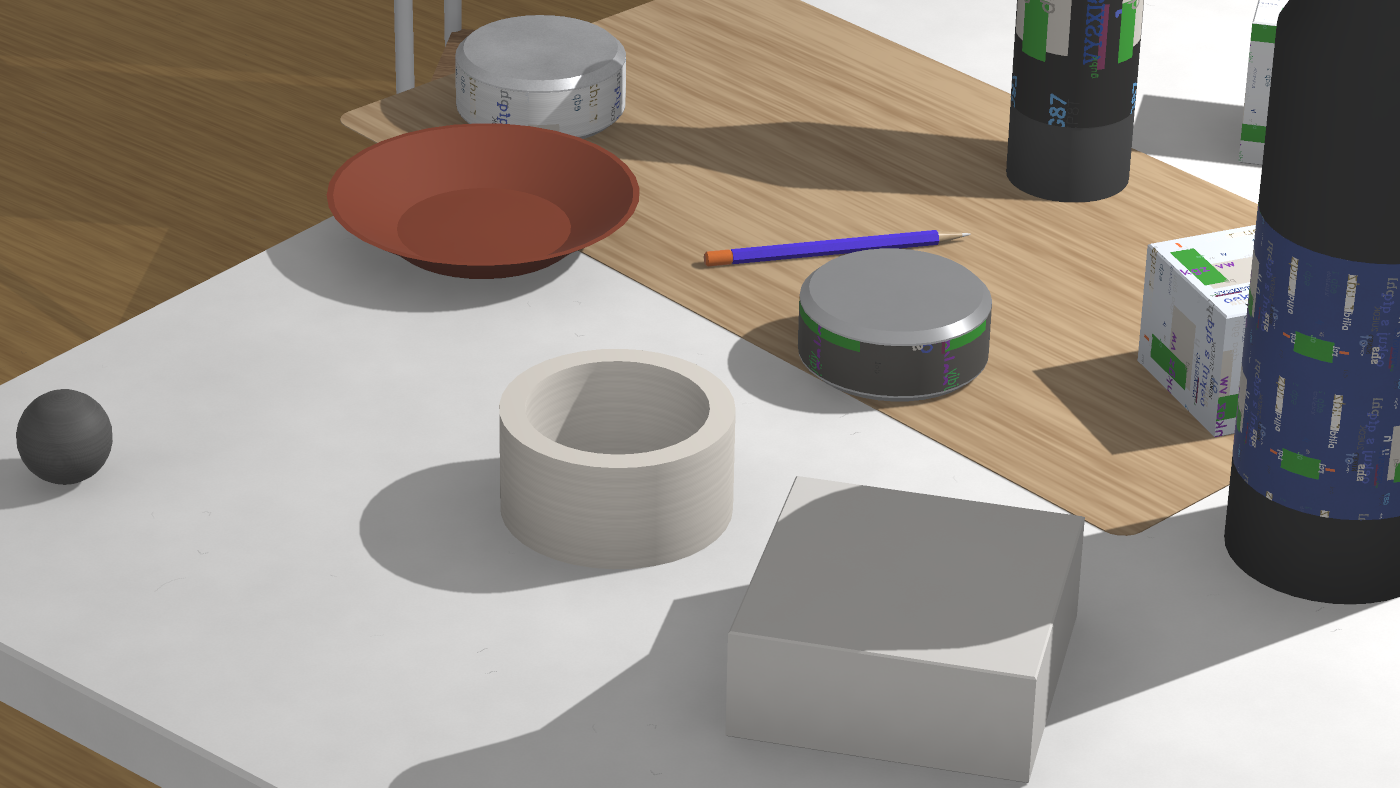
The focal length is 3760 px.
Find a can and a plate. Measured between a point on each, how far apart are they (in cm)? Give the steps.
Can: pixel (894, 324), depth ~ 163.4 cm
Plate: pixel (483, 198), depth ~ 179.9 cm
Offset across the image ~ 19.8 cm
Depth offset = 179.9 - 163.4 = 16.5 cm
Straight-line distance = sqrt(offset across the image**2 + depth offset**2) = sqrt(19.8**2 + 16.5**2) = 25.8 cm
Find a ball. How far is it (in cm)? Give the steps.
Location: (64, 436)
Opposite edges: (30, 403), (97, 470)
Span in pixels = sqrt((97 - 30)**2 + (470 - 403)**2) = 95 px
Actual span ~ 3.9 cm
Distance = focal length * actual span / span in pixels = 3760 * 3.9 / 95 = 154.4 cm
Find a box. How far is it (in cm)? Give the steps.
Location: (905, 628)
Opposite edges: (742, 600), (1066, 651)
Span in pixels = sqrt((1066 - 742)**2 + (651 - 600)**2) = 328 px
Actual span ~ 12.9 cm
Distance = focal length * actual span / span in pixels = 3760 * 12.9 / 328 = 147.9 cm
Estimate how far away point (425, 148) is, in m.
1.81
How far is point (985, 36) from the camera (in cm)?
198.0
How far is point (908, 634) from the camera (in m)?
1.40
